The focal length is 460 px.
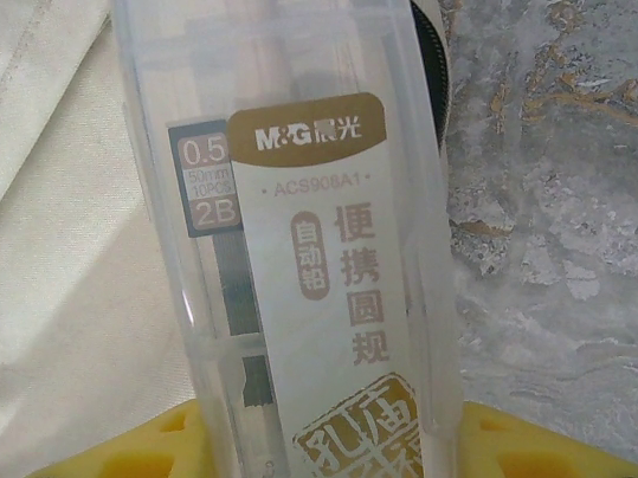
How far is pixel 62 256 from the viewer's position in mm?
209

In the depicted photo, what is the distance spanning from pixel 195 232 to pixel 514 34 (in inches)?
6.45

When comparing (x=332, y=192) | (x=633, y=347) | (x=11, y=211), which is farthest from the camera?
(x=11, y=211)

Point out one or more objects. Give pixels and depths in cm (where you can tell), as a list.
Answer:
- pale label (336,325): 7.4 cm
- clear plastic case (296,266)
- grey tag (208,182): 7.2 cm

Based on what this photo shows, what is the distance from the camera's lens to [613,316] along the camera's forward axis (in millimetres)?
174

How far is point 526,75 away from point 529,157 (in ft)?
0.106

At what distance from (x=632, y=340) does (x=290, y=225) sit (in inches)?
6.56

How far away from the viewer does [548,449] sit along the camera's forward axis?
69 mm

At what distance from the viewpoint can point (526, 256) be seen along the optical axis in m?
0.182

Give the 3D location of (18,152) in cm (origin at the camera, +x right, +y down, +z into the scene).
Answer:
(-12.8, -3.7, 19.9)

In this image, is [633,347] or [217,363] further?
[633,347]

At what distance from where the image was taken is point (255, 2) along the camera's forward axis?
0.075 metres

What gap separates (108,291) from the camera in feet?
0.693

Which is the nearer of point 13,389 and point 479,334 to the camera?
point 479,334

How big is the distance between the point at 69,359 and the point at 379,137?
21.8cm

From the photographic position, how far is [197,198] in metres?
0.073

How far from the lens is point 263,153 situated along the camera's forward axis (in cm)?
6.9

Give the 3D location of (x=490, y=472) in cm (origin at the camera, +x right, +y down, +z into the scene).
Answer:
(2.5, 3.3, 6.4)
